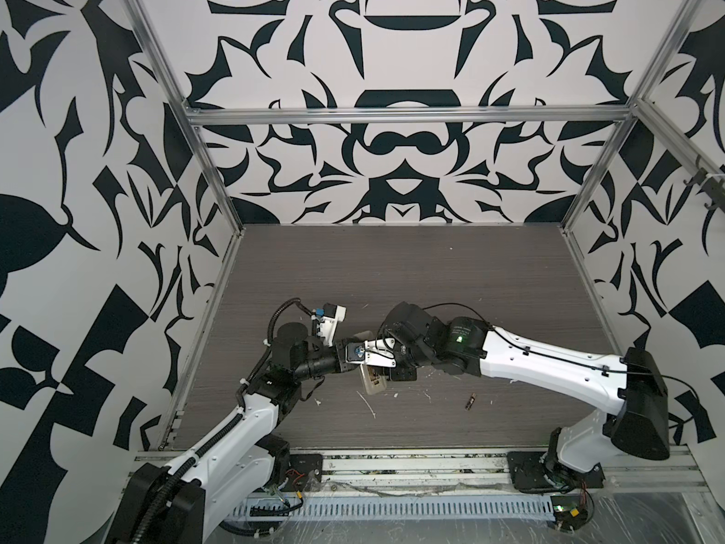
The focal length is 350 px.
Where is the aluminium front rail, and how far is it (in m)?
(598, 473), 0.749 m
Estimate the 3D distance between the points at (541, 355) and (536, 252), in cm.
78.7
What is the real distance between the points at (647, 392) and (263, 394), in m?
0.58
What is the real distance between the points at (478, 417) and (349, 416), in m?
0.31
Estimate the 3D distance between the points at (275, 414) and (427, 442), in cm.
38.3
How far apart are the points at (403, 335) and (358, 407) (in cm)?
38.7
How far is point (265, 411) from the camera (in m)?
0.57
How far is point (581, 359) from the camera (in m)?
0.46
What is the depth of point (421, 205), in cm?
122.0
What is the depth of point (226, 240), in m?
1.24
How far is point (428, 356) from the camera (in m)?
0.55
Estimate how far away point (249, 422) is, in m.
0.54
